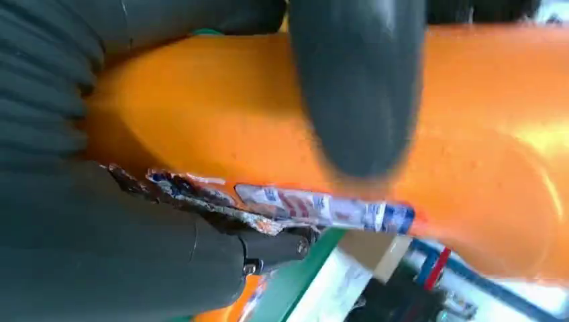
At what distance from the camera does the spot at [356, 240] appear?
78.0 centimetres

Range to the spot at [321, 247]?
73.2 centimetres

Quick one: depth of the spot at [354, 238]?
78.4 centimetres

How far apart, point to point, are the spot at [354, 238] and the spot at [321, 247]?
11.1 centimetres

